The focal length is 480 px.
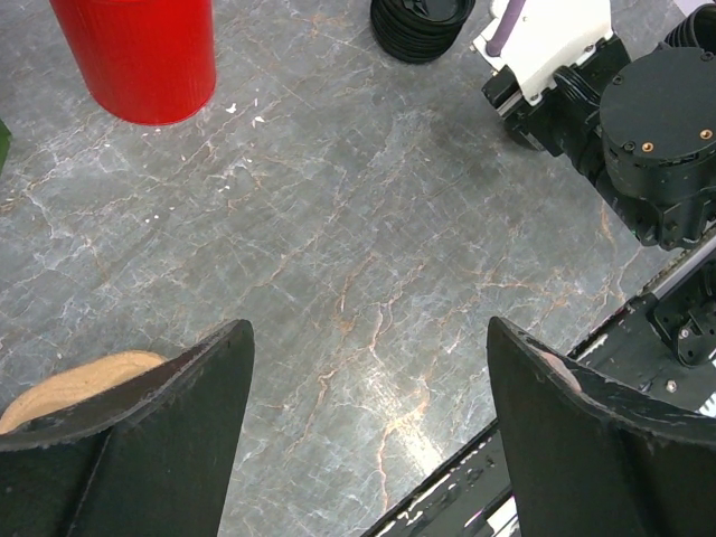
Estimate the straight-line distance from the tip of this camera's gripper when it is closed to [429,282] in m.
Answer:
0.283

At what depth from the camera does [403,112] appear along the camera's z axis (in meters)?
0.470

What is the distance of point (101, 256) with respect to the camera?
0.370 meters

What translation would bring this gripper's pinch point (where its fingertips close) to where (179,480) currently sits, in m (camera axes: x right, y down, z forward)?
(-0.037, 0.021, -0.057)

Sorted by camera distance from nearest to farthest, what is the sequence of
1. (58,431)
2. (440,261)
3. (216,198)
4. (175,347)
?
(58,431) → (175,347) → (216,198) → (440,261)

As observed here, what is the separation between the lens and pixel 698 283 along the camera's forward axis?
0.483 meters

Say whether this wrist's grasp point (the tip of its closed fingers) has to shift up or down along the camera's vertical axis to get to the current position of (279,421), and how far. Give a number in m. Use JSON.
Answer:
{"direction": "down", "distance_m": 0.096}

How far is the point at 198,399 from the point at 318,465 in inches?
11.29

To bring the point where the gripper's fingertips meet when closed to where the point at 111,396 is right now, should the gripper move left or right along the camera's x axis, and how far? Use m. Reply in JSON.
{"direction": "left", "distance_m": 0.049}

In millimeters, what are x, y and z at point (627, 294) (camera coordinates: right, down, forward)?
(270, 26, 472)

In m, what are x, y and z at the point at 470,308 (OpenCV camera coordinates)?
(0.101, 0.035, 0.428)

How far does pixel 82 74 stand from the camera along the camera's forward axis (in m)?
0.407

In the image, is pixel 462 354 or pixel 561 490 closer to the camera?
pixel 561 490

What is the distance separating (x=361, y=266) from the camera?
1.363 feet

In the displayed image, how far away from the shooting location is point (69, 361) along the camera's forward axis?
34.5 centimetres

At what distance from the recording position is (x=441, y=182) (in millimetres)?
458

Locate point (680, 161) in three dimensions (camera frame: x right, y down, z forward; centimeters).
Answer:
(14.3, -4.7, 20.8)

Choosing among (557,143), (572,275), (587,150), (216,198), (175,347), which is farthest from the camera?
(572,275)

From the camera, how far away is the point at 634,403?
0.082 metres

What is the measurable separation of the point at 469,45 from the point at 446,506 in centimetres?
45.3

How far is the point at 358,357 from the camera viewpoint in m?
0.393

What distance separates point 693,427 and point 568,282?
1.391 feet

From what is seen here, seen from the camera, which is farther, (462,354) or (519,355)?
(462,354)

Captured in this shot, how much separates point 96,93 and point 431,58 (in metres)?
0.305

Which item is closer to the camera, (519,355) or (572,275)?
(519,355)

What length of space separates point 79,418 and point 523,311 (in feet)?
1.349

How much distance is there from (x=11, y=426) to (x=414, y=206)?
0.331 metres
